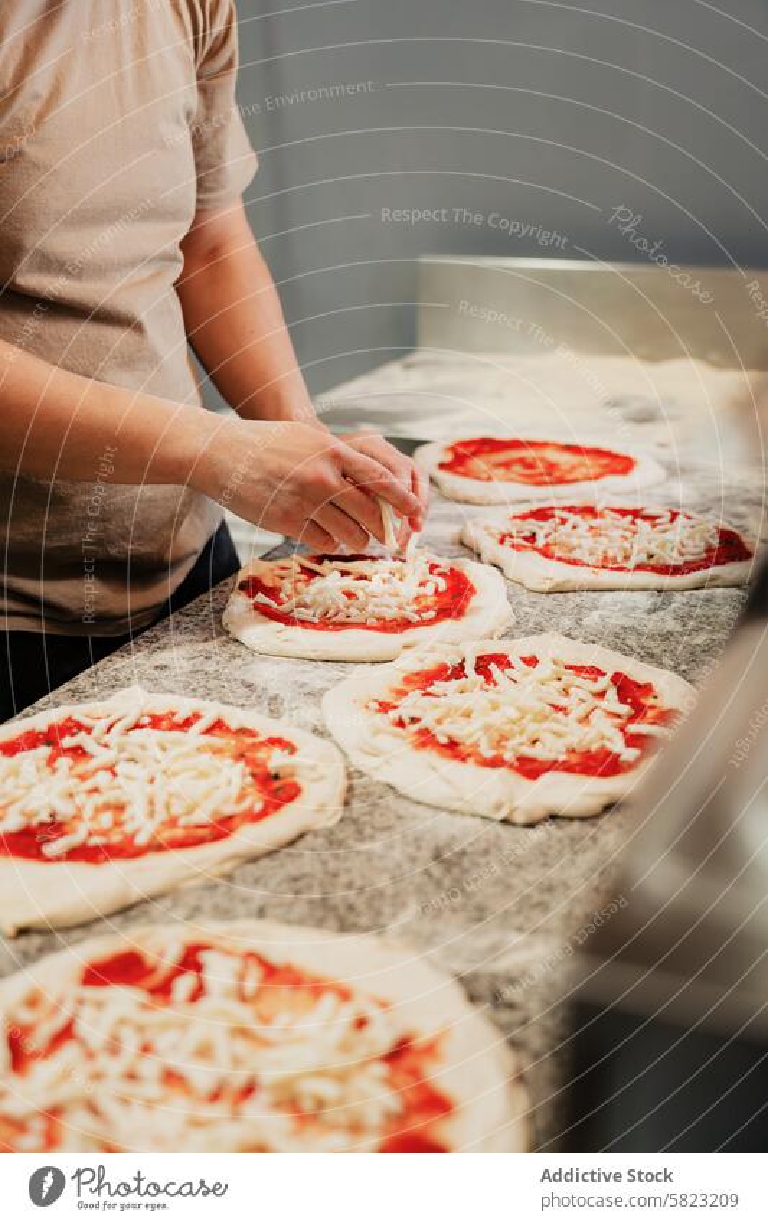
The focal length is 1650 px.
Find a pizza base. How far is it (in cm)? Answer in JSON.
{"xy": [473, 777], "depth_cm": 124.0}
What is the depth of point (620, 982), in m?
1.035
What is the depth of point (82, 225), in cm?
144.6
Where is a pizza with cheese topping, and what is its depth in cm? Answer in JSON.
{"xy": [507, 725], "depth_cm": 129.6}
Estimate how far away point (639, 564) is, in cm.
159.5
